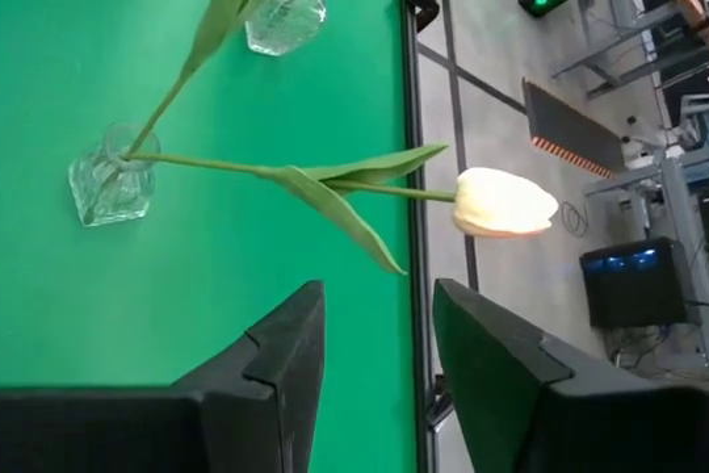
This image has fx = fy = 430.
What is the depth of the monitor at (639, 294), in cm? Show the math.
Physical span: about 45.9 cm
Edges: (630, 242), (645, 326)
Span in the image = sqrt((645 - 630)^2 + (326 - 242)^2) = 85 px
Depth = focal length * physical span / span in the image = 430 * 45.9 / 85 = 232.2 cm
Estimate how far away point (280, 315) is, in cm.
8.4
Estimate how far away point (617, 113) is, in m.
3.419
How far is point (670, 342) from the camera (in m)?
2.360
